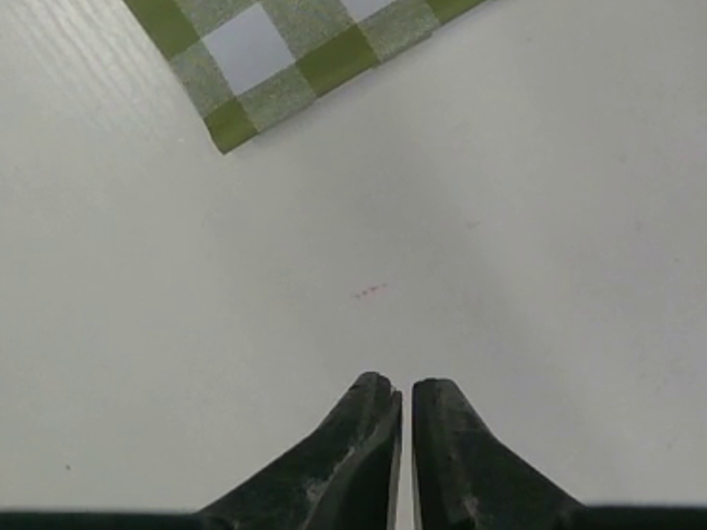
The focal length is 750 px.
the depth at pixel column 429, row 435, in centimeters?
10.4 cm
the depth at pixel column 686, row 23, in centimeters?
26.8 cm
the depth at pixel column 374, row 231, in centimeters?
30.1 cm
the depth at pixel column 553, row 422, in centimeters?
34.0 cm
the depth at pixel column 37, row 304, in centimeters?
31.2 cm
